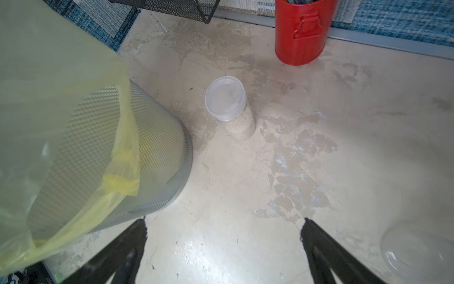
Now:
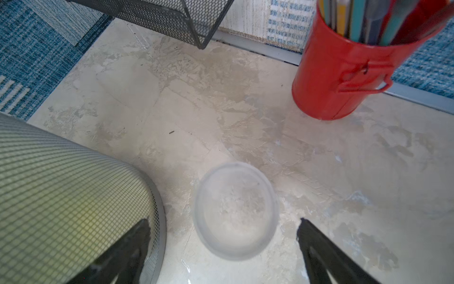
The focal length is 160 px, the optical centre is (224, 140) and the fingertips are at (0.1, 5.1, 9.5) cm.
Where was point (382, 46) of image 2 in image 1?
[307, 3]
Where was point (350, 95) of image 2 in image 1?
[303, 41]
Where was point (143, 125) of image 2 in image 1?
[171, 87]
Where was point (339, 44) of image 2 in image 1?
[285, 7]
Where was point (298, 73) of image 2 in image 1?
[275, 33]
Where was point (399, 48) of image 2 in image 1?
[320, 3]
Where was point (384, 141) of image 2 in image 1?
[338, 74]
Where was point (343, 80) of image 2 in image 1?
[296, 30]
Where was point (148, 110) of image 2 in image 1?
[174, 76]
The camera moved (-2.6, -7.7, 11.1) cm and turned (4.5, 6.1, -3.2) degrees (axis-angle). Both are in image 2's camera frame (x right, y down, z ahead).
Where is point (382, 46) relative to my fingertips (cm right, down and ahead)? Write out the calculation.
Same point in image 1: (307, 3)
Lens distortion: small
With the camera's turn undone = (307, 3) rotated by (-4.5, -6.1, 3.2) degrees = (289, 33)
Parallax in x = 289 − 382 = -93 px
Pixels from centre = 289 − 224 = 65 px
Depth = (focal length × move right − pixels from centre × move ahead) ÷ parallax = (160 × (-2.6) − 65 × 11.1) ÷ (-93) = (-416 − 721.5) ÷ (-93) = -1137.5 ÷ (-93) = 12.2 cm
Right of the camera ≈ 12.1 cm
Down from the camera ≈ -6.7 cm
From the fingertips = (right, down, depth) − fingertips = (12.1, -6.7, 12.2) − (0.1, 5.1, 9.5) = (12.0, -11.8, 2.7) cm
Between the fingers? no
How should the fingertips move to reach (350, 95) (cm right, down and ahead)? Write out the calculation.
Same point in image 1: (303, 41)
Lens distortion: small
With the camera's turn undone = (303, 41) rotated by (-4.5, -6.1, 3.2) degrees = (285, 65)
Parallax in x = 285 − 350 = -65 px
Pixels from centre = 285 − 224 = 61 px
Depth = (focal length × move right − pixels from centre × move ahead) ÷ parallax = (160 × (-2.6) − 61 × 11.1) ÷ (-65) = (-416 − 677.1) ÷ (-65) = -1093.1 ÷ (-65) = 16.8 cm
Right of the camera ≈ 13.3 cm
Down from the camera ≈ -4.4 cm
From the fingertips = (right, down, depth) − fingertips = (13.3, -4.4, 16.8) − (0.1, 5.1, 9.5) = (13.2, -9.5, 7.3) cm
Between the fingers? no
